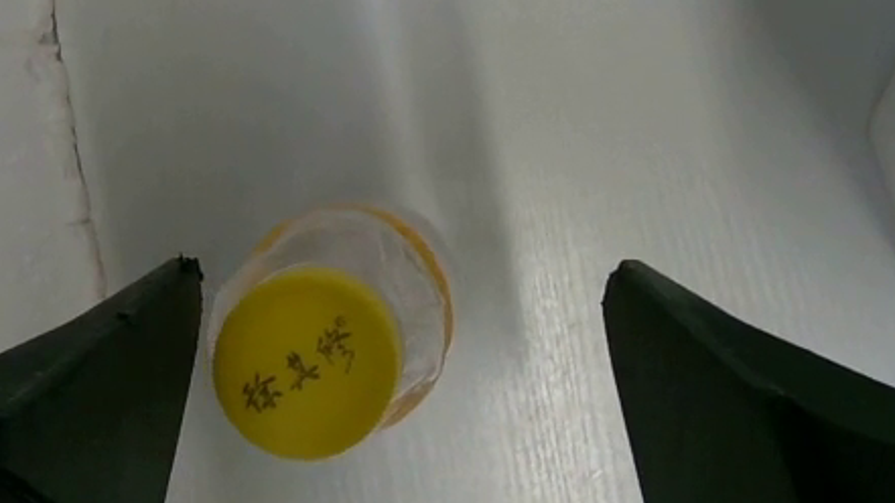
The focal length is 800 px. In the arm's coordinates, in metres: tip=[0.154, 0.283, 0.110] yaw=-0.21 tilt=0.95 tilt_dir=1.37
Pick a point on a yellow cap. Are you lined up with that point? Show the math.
Yellow cap: at (309, 347)
Spot straight below the gripper: (404, 275)
Gap right in the image ≈ -0.015 m
Gap up in the image ≈ -0.010 m
Image right, in the arm's axes = (cos(yaw), sin(yaw)) = (cos(-0.21), sin(-0.21)) = (0.978, -0.208)
Image up, in the arm's axes = (-sin(yaw), cos(yaw)) = (0.208, 0.978)
Move = gap right · image right + gap up · image up = -0.015 · (0.978, -0.208) + (-0.010) · (0.208, 0.978) = (-0.017, -0.007) m
Goal = tip + move = (0.154, 0.283) + (-0.017, -0.007) = (0.137, 0.276) m
Length of the move = √((-0.017)² + (-0.007)²) = 0.018 m
Lined up (within 0.02 m)? 0.018 < 0.02, so yes
